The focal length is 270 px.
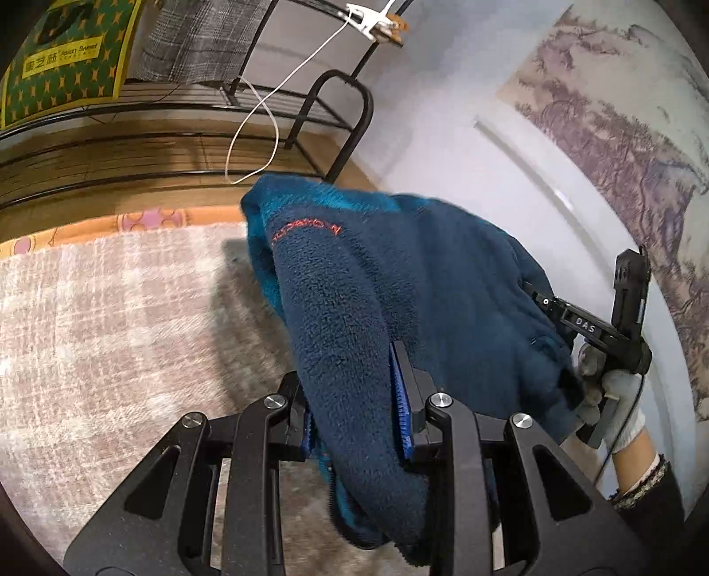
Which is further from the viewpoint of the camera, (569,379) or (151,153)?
(151,153)

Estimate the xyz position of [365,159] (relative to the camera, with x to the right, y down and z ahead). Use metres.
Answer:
(0.058, -0.583, 1.224)

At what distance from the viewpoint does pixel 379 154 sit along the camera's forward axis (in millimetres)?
1155

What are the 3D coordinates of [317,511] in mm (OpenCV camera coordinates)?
(-18, 120, 103)

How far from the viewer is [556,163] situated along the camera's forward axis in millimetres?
601

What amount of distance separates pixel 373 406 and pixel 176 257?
147 millimetres

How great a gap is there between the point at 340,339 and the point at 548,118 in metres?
0.94

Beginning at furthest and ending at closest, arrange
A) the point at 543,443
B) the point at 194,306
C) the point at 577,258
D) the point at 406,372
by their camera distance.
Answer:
the point at 577,258
the point at 194,306
the point at 406,372
the point at 543,443

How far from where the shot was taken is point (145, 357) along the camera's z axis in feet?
0.35

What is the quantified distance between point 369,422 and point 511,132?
963 mm

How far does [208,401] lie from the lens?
114mm

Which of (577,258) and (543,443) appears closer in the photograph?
(543,443)

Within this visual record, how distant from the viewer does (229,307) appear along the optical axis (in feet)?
0.50

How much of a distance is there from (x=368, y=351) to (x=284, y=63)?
1.14 metres

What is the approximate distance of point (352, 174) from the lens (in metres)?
1.17

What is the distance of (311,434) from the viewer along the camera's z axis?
0.233 ft

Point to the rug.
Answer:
(111, 320)

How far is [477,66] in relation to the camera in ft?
2.26
